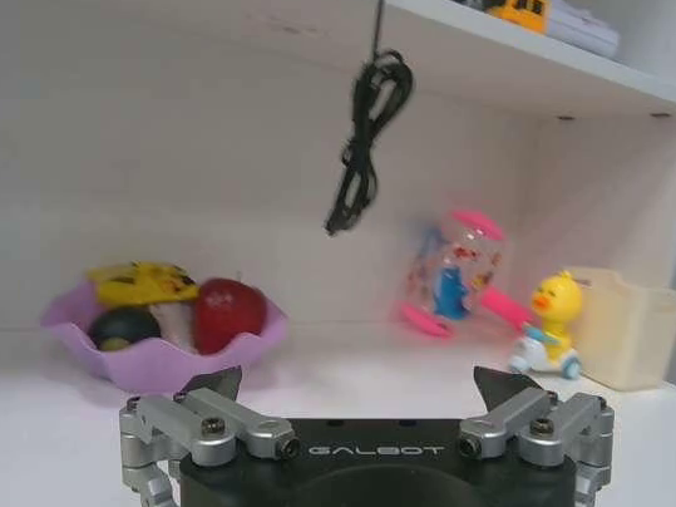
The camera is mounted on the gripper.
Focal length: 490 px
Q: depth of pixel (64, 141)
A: The depth of pixel (64, 141) is 0.489m.
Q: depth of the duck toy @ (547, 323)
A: The depth of the duck toy @ (547, 323) is 0.577m.
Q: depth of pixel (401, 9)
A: The depth of pixel (401, 9) is 0.373m.
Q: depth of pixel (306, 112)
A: The depth of pixel (306, 112) is 0.605m.
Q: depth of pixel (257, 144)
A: The depth of pixel (257, 144) is 0.584m.
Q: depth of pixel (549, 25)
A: The depth of pixel (549, 25) is 0.584m.
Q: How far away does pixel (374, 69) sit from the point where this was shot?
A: Pixel (374, 69) sits 0.325m from the camera.
